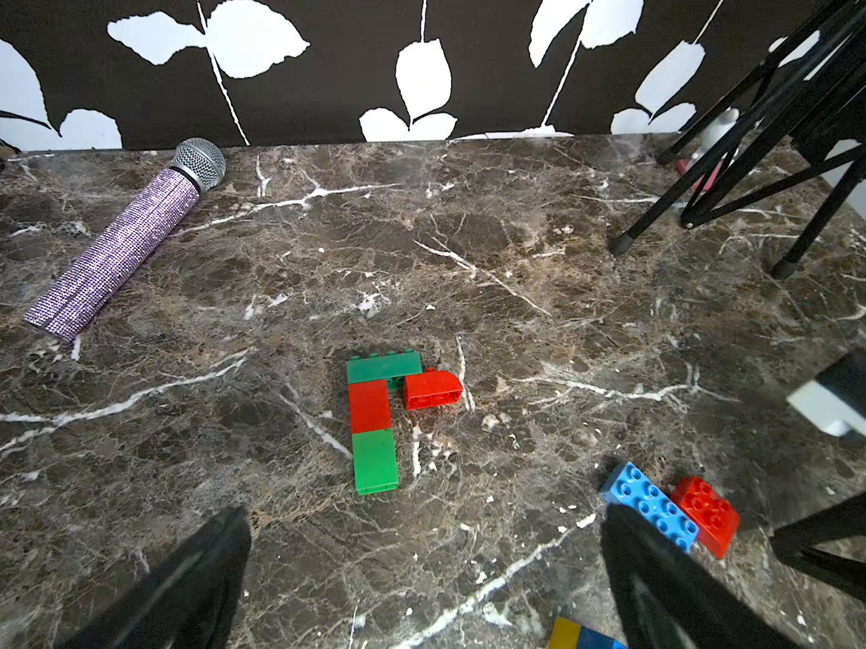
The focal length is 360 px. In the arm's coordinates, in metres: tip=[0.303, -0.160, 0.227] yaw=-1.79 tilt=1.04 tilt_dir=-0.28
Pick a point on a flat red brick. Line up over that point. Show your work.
Flat red brick: pixel (369, 406)
Spot straight below the gripper: (388, 549)
Gap right in the picture: about -0.021 m
Gap up in the picture: about 0.091 m
Picture right, in the arm's axes = (cos(yaw), sin(yaw)) = (cos(-1.79), sin(-1.79)) = (-0.217, -0.976)
Picture up, in the arm's axes = (-sin(yaw), cos(yaw)) = (0.976, -0.217)
Move = gap right * picture right + gap up * picture up = -0.021 * (-0.217, -0.976) + 0.091 * (0.976, -0.217) = (0.093, 0.001) m
New position = tip + move = (0.303, -0.160) + (0.093, 0.001) = (0.396, -0.159) m
Distance to move = sqrt(0.093^2 + 0.001^2) = 0.093 m
Lined up to begin with (within 0.02 m)? 0.093 >= 0.02, so no
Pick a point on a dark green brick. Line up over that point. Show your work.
Dark green brick: pixel (384, 368)
Spot straight below the gripper: (388, 549)
Gap right in the picture: about -0.011 m
Gap up in the picture: about 0.123 m
Picture right, in the arm's axes = (cos(yaw), sin(yaw)) = (cos(-1.79), sin(-1.79)) = (-0.217, -0.976)
Picture up, in the arm's axes = (-sin(yaw), cos(yaw)) = (0.976, -0.217)
Move = gap right * picture right + gap up * picture up = -0.011 * (-0.217, -0.976) + 0.123 * (0.976, -0.217) = (0.122, -0.016) m
New position = tip + move = (0.303, -0.160) + (0.122, -0.016) = (0.425, -0.176) m
Distance to move = sqrt(0.122^2 + (-0.016)^2) = 0.123 m
Lined up to begin with (within 0.02 m)? 0.123 >= 0.02, so no
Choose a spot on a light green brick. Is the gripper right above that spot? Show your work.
Light green brick: pixel (376, 460)
Spot straight below the gripper: (388, 549)
Gap right in the picture: about -0.014 m
Gap up in the picture: about 0.052 m
Picture right, in the arm's axes = (cos(yaw), sin(yaw)) = (cos(-1.79), sin(-1.79)) = (-0.217, -0.976)
Picture up, in the arm's axes = (-sin(yaw), cos(yaw)) = (0.976, -0.217)
Move = gap right * picture right + gap up * picture up = -0.014 * (-0.217, -0.976) + 0.052 * (0.976, -0.217) = (0.054, 0.002) m
New position = tip + move = (0.303, -0.160) + (0.054, 0.002) = (0.357, -0.158) m
Distance to move = sqrt(0.054^2 + 0.002^2) = 0.054 m
Lined up (within 0.02 m)? 0.054 >= 0.02, so no
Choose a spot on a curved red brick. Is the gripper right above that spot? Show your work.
Curved red brick: pixel (433, 388)
Spot straight below the gripper: (388, 549)
Gap right in the picture: about 0.030 m
Gap up in the picture: about 0.107 m
Picture right, in the arm's axes = (cos(yaw), sin(yaw)) = (cos(-1.79), sin(-1.79)) = (-0.217, -0.976)
Picture up, in the arm's axes = (-sin(yaw), cos(yaw)) = (0.976, -0.217)
Move = gap right * picture right + gap up * picture up = 0.030 * (-0.217, -0.976) + 0.107 * (0.976, -0.217) = (0.098, -0.052) m
New position = tip + move = (0.303, -0.160) + (0.098, -0.052) = (0.401, -0.212) m
Distance to move = sqrt(0.098^2 + (-0.052)^2) = 0.111 m
Lined up (within 0.02 m)? 0.111 >= 0.02, so no
